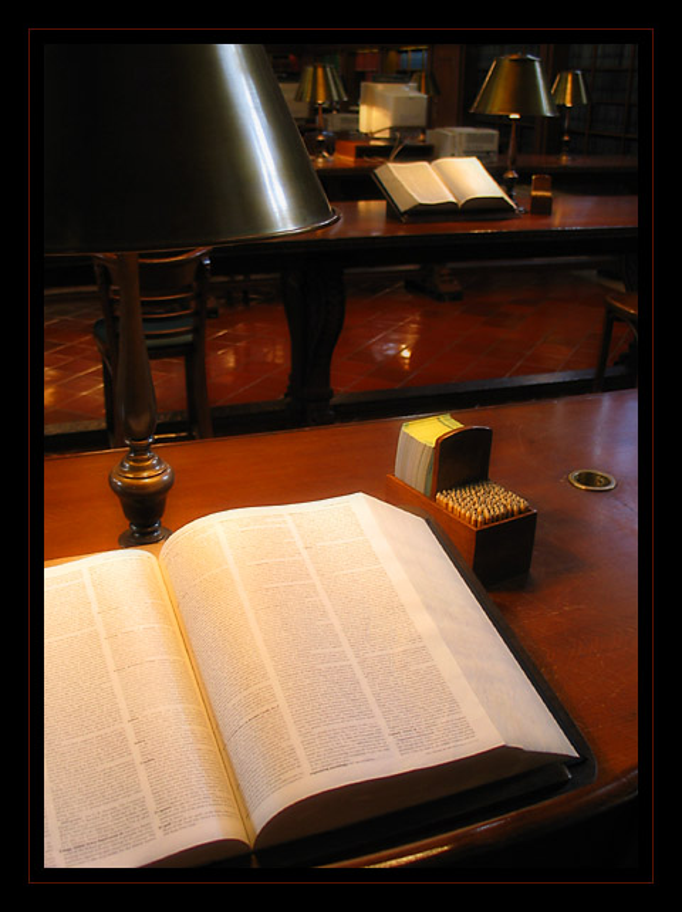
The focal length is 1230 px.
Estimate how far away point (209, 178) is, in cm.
92.1
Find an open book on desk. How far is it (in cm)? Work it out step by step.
Location: (270, 686)
Endpoints: (44, 720), (509, 648)
Apparent span = sqrt((509 - 44)^2 + (720 - 648)^2) = 471 px
Physical span: about 37.0 cm
Depth = focal length * physical span / apparent span = 1230 * 37.0 / 471 = 96.6 cm
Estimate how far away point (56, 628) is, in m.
1.021
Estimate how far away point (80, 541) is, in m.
1.247
